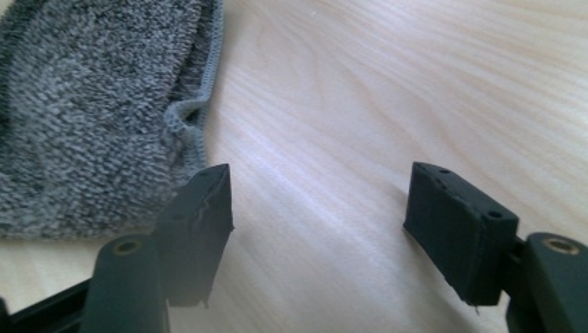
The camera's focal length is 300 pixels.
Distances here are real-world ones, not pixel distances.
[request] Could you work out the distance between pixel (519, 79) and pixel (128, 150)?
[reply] Pixel (519, 79) and pixel (128, 150) are 0.159 m apart.
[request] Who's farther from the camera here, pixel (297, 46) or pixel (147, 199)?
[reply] As for pixel (297, 46) and pixel (147, 199), the farther away is pixel (297, 46).
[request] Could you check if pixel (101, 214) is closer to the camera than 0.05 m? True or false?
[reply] false
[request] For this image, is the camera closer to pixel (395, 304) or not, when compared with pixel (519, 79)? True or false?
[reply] true
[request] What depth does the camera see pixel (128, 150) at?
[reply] In camera coordinates, pixel (128, 150) has a depth of 0.100 m.
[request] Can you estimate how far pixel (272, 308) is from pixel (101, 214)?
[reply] The actual distance between pixel (101, 214) and pixel (272, 308) is close to 0.063 m.
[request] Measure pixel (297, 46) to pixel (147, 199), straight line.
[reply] The segment joining pixel (297, 46) and pixel (147, 199) has a length of 0.105 m.
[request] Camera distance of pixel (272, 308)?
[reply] Seen from the camera, pixel (272, 308) lies at a depth of 0.097 m.
